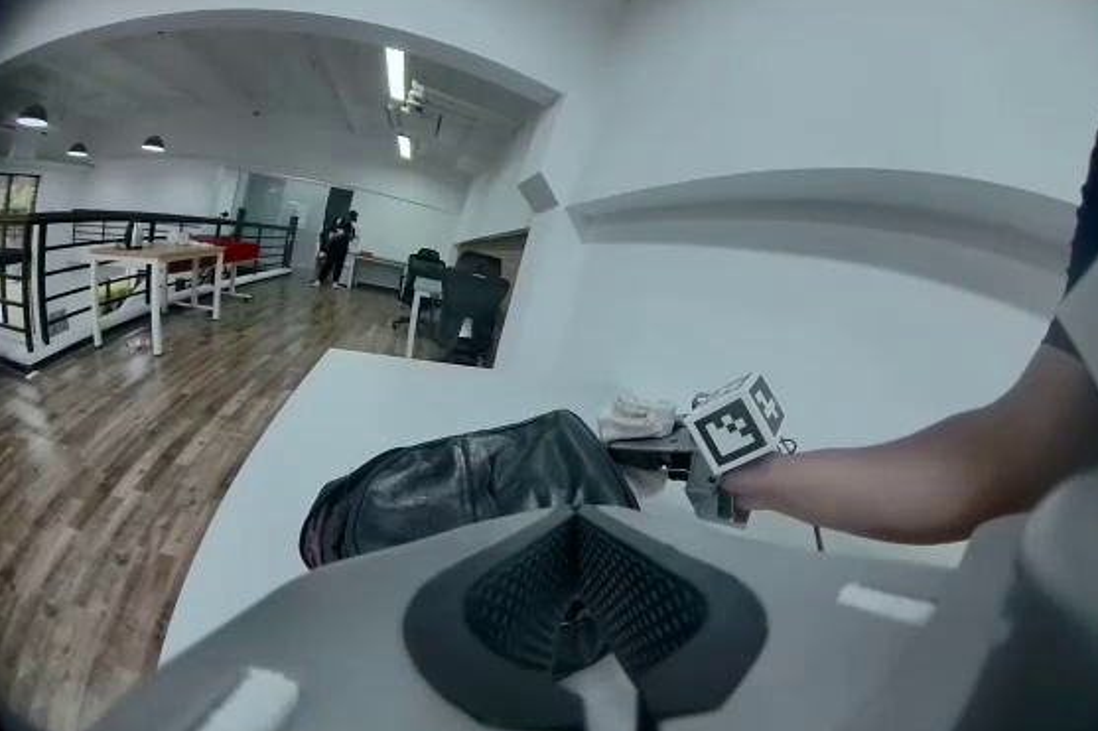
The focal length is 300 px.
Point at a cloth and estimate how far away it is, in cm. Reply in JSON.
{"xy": [633, 418], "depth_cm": 34.3}
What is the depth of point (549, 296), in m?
1.611
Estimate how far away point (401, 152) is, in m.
4.279
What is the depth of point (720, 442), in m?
0.258
